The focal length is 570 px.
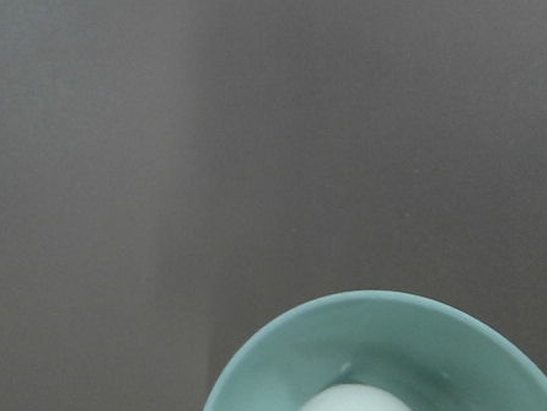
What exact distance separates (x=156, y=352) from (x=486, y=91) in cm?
19.9

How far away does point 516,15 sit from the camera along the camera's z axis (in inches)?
9.87

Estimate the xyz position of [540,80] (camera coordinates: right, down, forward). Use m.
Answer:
(0.115, -0.054, 0.242)

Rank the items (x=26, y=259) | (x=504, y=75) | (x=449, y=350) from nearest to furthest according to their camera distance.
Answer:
1. (x=449, y=350)
2. (x=504, y=75)
3. (x=26, y=259)

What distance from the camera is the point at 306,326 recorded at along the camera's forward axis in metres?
0.209

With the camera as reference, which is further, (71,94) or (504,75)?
(71,94)

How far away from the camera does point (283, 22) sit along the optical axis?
292 millimetres

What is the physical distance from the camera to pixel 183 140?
30.0cm

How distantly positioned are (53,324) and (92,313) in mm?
25

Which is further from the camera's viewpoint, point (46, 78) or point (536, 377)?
point (46, 78)

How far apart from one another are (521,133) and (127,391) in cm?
22.2

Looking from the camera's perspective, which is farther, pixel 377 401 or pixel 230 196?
pixel 230 196

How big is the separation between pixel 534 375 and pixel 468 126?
11.7 cm

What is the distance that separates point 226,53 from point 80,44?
0.096m

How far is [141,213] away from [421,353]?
0.161m

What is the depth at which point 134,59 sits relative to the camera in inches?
12.65

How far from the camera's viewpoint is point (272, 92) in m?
0.287

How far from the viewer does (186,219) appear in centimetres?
29.1

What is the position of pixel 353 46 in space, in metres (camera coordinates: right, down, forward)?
(0.039, -0.077, 0.276)

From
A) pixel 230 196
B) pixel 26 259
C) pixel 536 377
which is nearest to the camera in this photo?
pixel 536 377

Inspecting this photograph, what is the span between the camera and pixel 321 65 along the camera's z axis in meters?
0.280

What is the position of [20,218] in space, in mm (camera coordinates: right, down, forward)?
(-144, 7, 330)

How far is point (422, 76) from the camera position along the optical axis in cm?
26.1
